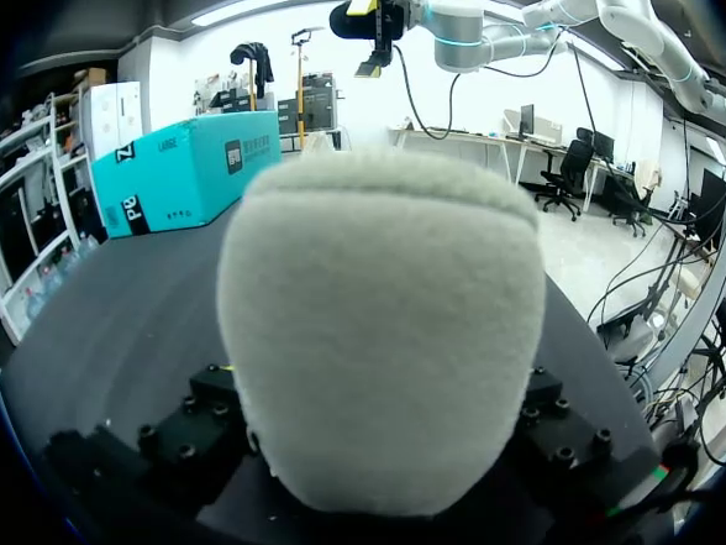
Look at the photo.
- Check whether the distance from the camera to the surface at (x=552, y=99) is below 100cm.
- No.
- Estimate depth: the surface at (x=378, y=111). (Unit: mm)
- 2560mm.
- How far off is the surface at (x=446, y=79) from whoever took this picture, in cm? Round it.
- 228cm.
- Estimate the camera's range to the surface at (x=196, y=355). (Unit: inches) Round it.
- 6in.
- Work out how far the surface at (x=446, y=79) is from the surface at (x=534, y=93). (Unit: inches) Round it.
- 50in.
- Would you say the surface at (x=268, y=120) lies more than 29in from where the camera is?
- No.
